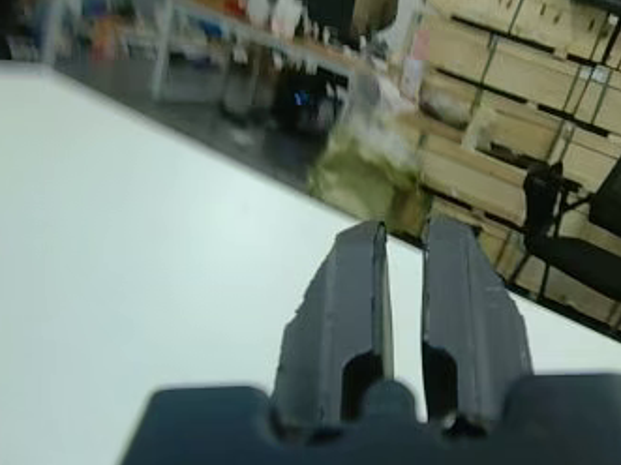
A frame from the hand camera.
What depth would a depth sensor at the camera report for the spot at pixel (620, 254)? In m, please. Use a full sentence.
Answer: The distance between the lens and the spot at pixel (620, 254) is 2.30 meters.
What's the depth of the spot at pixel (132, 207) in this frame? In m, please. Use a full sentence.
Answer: The spot at pixel (132, 207) sits 0.55 meters from the camera.
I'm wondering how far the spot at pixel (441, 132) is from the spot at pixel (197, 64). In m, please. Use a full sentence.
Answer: The 3D distance between the spot at pixel (197, 64) and the spot at pixel (441, 132) comes to 2.69 meters.
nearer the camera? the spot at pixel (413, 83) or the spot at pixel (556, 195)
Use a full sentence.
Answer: Comparing the spot at pixel (413, 83) with the spot at pixel (556, 195), the nearer to the camera is the spot at pixel (556, 195).
